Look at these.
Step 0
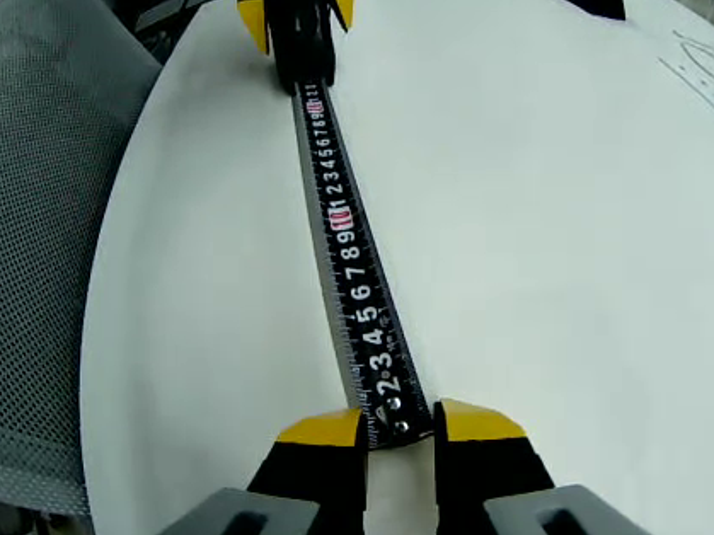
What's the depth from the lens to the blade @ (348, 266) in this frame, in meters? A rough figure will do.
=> 0.16
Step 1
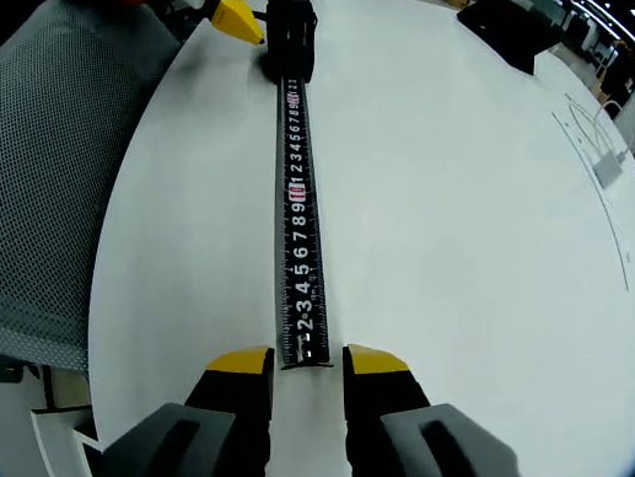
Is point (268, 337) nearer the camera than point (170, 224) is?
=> Yes.
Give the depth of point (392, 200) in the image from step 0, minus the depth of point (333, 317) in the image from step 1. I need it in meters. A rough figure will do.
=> 0.04
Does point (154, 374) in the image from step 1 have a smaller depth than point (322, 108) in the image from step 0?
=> Yes.
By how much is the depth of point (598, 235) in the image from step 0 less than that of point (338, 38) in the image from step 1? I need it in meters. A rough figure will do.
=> 0.11
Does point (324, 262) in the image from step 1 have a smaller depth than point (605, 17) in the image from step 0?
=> Yes.
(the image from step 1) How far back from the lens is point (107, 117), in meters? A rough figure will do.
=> 0.19
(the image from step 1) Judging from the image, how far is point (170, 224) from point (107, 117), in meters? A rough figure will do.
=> 0.16
